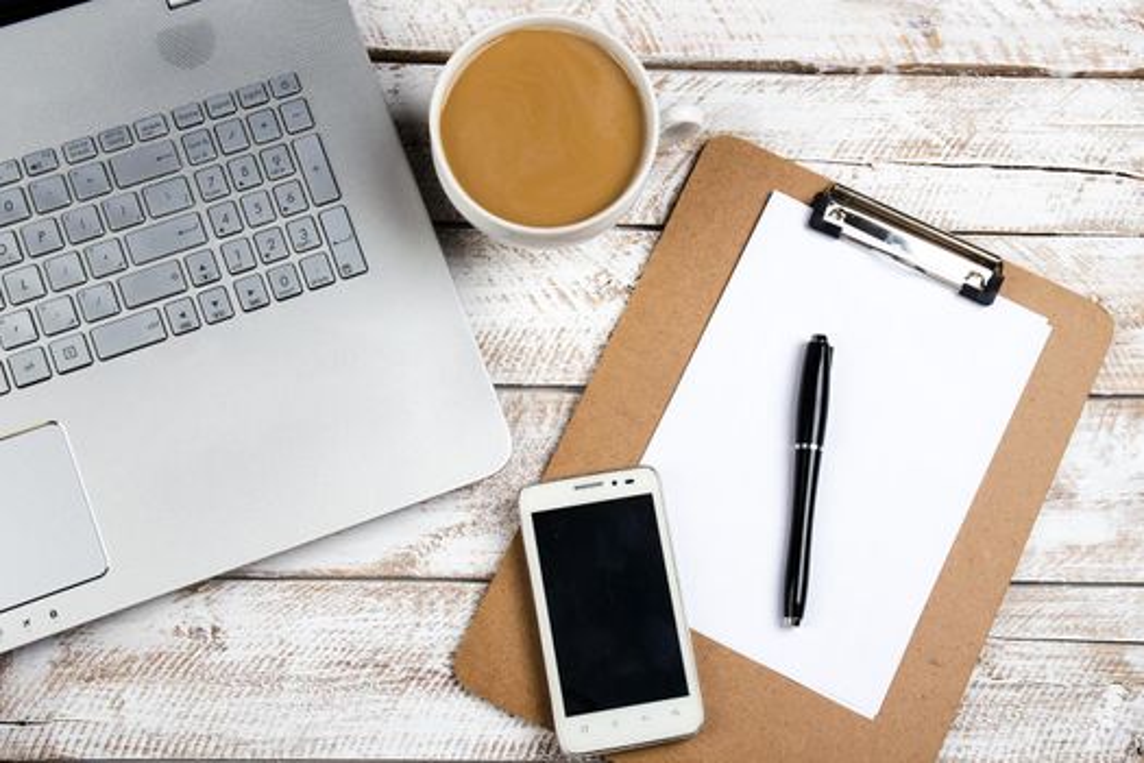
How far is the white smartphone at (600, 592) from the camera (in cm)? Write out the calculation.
Opposite edges: (585, 475), (633, 750)
Actual span across the view ≈ 16.0 cm
Apparent span = √((633 − 585)² + (750 − 475)²) = 279 px
Focal length ≈ 1100 px
Depth = focal length × actual span / apparent span = 1100 × 16.0 / 279 = 63.1 cm
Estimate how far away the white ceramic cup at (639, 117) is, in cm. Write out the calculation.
Opposite edges: (428, 129), (662, 129)
Actual span across the view ≈ 11.9 cm
Apparent span = 662 − 428 = 234 px
Depth = focal length × actual span / apparent span = 1100 × 11.9 / 234 = 55.9 cm
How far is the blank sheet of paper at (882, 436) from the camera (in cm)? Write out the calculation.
Opposite edges: (912, 268), (731, 650)
Actual span across the view ≈ 25.2 cm
Apparent span = √((912 − 731)² + (650 − 268)²) = 423 px
Depth = focal length × actual span / apparent span = 1100 × 25.2 / 423 = 65.5 cm
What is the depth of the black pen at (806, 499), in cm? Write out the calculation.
Opposite edges: (819, 335), (790, 625)
Actual span across the view ≈ 17.0 cm
Apparent span = √((819 − 790)² + (625 − 335)²) = 291 px
Depth = focal length × actual span / apparent span = 1100 × 17.0 / 291 = 64.3 cm
